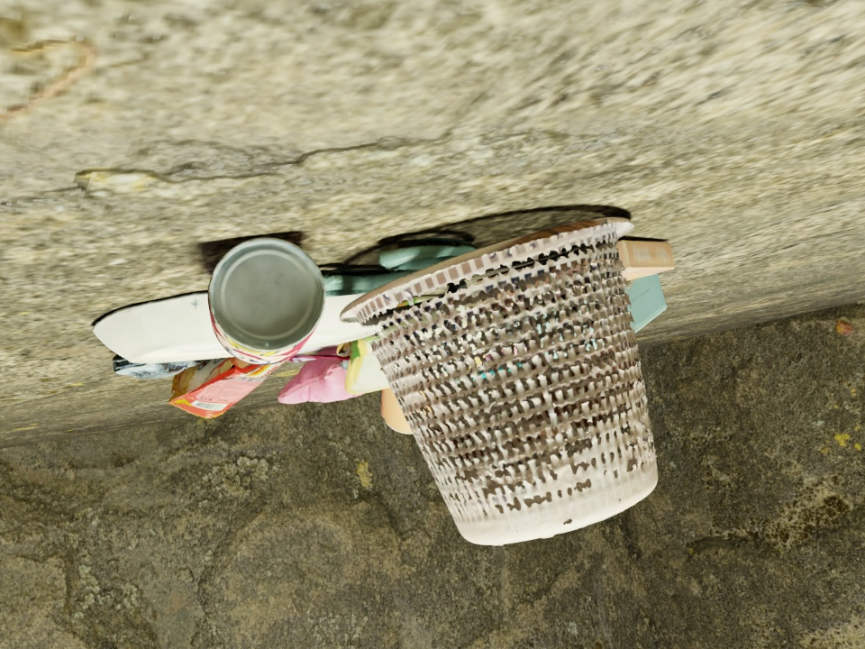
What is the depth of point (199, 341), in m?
0.692
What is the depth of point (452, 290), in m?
0.823
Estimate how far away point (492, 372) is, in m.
1.028
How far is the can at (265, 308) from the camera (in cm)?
50.4
